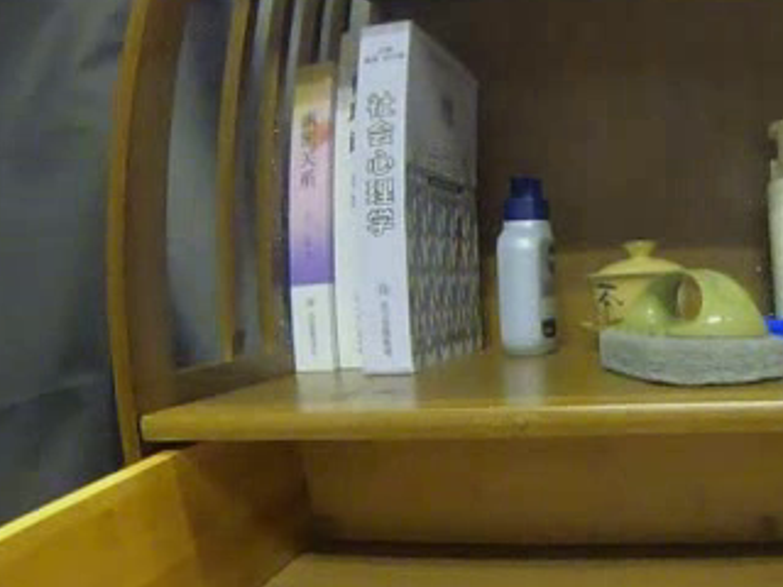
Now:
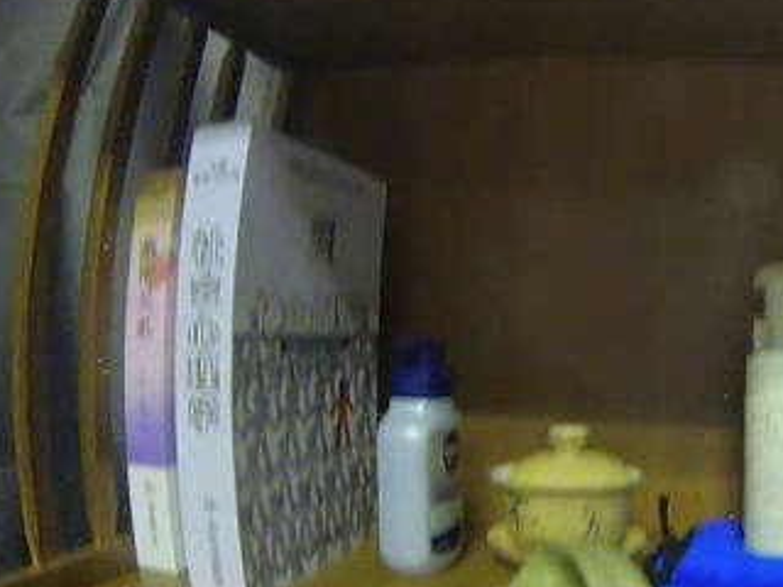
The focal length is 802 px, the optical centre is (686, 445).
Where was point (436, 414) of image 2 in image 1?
[540, 230]
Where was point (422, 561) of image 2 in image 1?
[534, 341]
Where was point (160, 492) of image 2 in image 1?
[320, 305]
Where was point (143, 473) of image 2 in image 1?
[305, 291]
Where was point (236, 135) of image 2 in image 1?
[398, 29]
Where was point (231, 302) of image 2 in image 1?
[402, 140]
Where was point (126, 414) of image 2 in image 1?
[291, 247]
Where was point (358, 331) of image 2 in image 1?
[466, 183]
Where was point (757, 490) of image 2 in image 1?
out of view
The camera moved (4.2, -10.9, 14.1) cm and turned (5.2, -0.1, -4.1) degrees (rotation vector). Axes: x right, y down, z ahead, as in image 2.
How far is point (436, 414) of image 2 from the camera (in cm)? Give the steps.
Same point in image 1: (540, 230)
Lens distortion: too large to triangulate
Depth by eye ≈ 39.6 cm
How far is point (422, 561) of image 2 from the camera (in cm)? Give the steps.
Same point in image 1: (534, 341)
Lens distortion: too large to triangulate
Depth by eye ≈ 39.6 cm
